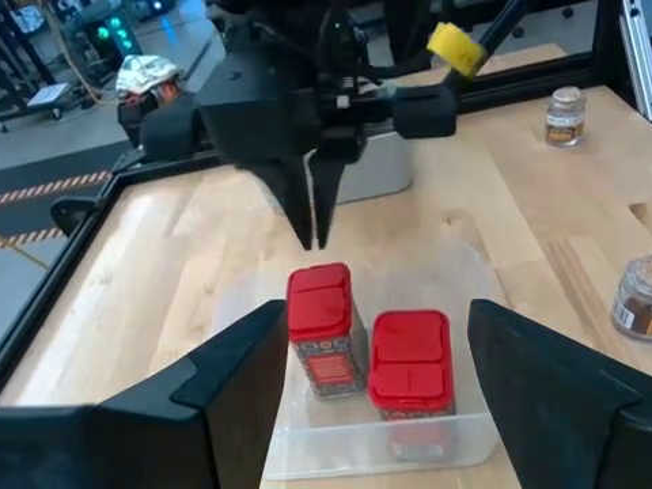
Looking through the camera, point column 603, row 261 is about 0.378 m away.
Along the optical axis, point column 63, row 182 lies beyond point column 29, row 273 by 0.719 m.
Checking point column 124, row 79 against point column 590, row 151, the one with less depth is point column 590, row 151.
